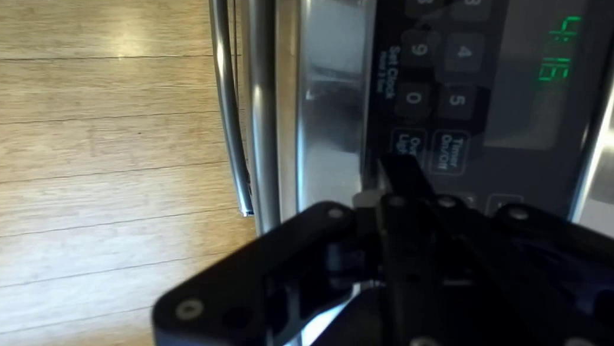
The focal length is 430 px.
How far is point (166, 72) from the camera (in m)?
0.999
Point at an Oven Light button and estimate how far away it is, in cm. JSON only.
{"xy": [409, 141], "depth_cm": 17.5}
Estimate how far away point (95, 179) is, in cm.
104.1
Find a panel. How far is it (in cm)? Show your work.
Pixel: (468, 98)
Edge pixels: (375, 48), (607, 72)
Apparent span = √((607 - 375)² + (72 - 48)²) = 233 px
Real span ≈ 9.1 cm
Distance from the camera = focal length × real span / apparent span = 430 × 9.1 / 233 = 16.8 cm
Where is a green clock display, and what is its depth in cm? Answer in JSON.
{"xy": [560, 48], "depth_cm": 16.5}
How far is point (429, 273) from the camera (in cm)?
8.9
